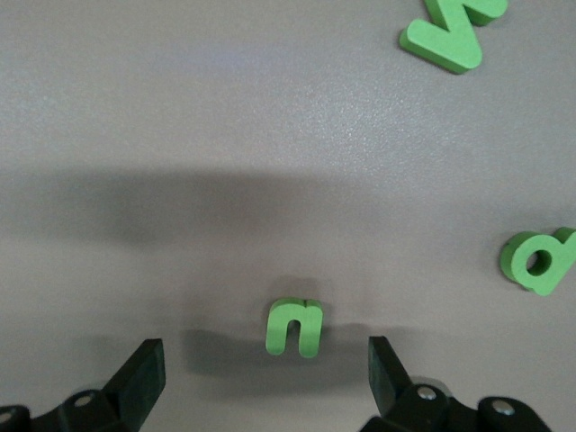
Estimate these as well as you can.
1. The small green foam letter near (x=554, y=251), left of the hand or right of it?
Right.
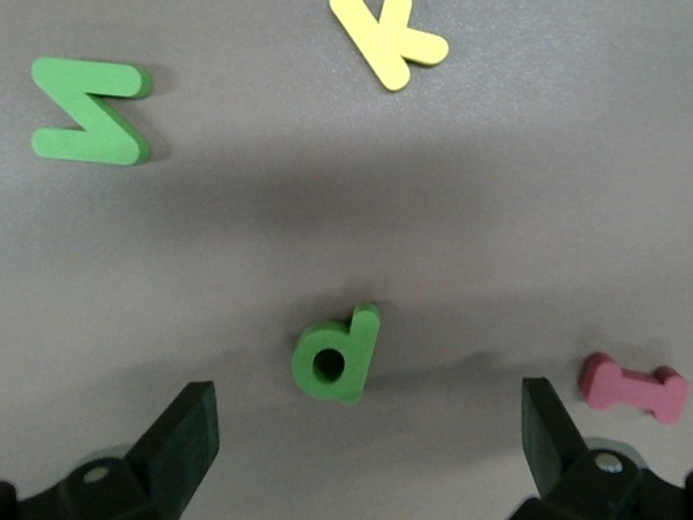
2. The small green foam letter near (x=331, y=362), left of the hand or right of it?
Left.
